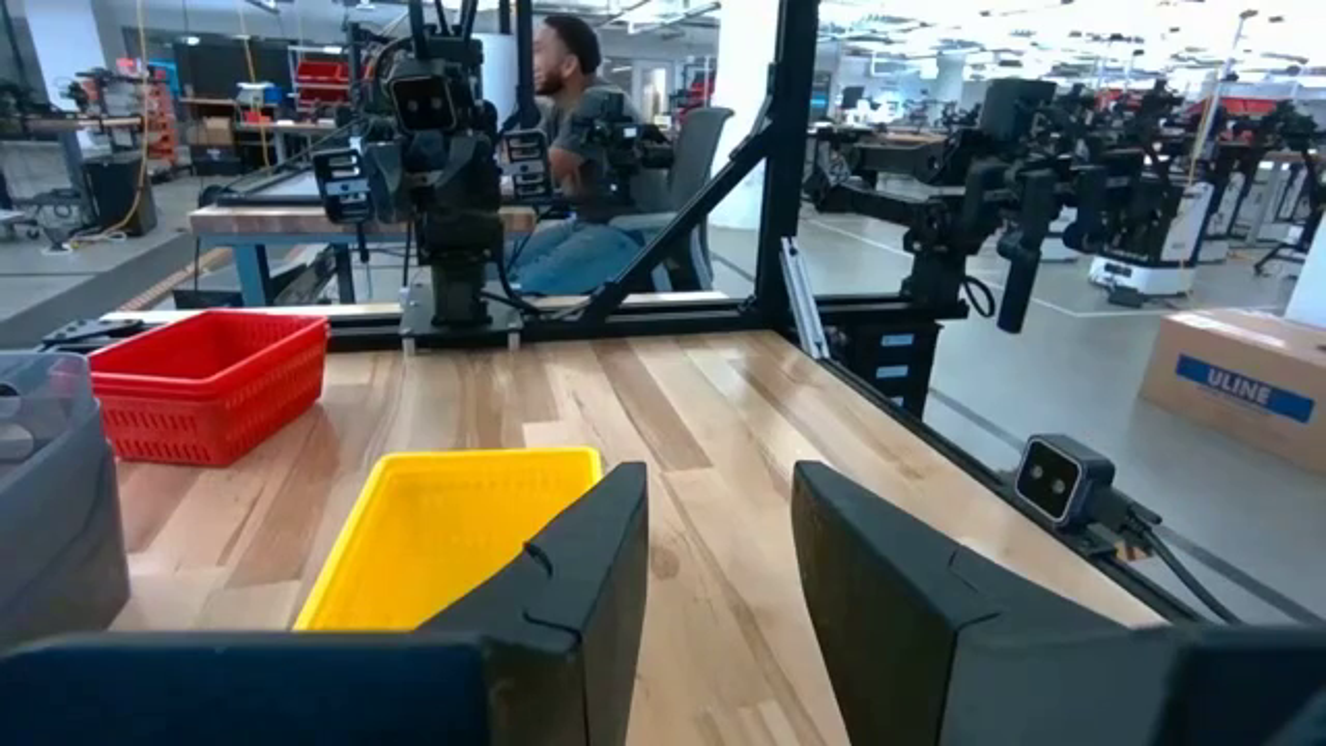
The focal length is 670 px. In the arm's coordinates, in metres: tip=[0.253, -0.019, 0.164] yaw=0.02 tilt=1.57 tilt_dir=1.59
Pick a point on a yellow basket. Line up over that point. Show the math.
Yellow basket: pixel (448, 514)
Spot straight below the gripper: below the image
Error right in the image ≈ -0.122 m
Error up in the image ≈ 0.213 m
Image right, in the arm's axes = (cos(yaw), sin(yaw)) = (cos(0.02), sin(0.02)) = (1.000, 0.020)
Image up, in the arm's axes = (-sin(yaw), cos(yaw)) = (-0.020, 1.000)
Move = error right · image right + error up · image up = -0.122 · (1.000, 0.020) + 0.213 · (-0.020, 1.000) = (-0.126, 0.211) m
Target = tip + move = (0.253, -0.019) + (-0.126, 0.211) = (0.127, 0.192) m
Distance to move = √((-0.126)² + 0.211²) = 0.246 m
Lined up already (within 0.02 m)? 0.246 ≥ 0.02, so no
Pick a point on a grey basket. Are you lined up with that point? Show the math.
Grey basket: pixel (63, 535)
Spot straight below the gripper: below the image
Error right in the image ≈ -0.288 m
Error up in the image ≈ 0.169 m
Image right, in the arm's axes = (cos(yaw), sin(yaw)) = (cos(0.02), sin(0.02)) = (1.000, 0.020)
Image up, in the arm's axes = (-sin(yaw), cos(yaw)) = (-0.020, 1.000)
Move = error right · image right + error up · image up = -0.288 · (1.000, 0.020) + 0.169 · (-0.020, 1.000) = (-0.291, 0.163) m
Target = tip + move = (0.253, -0.019) + (-0.291, 0.163) = (-0.038, 0.144) m
Distance to move = √((-0.291)² + 0.163²) = 0.334 m
Lined up (within 0.02 m)? 0.334 ≥ 0.02, so no
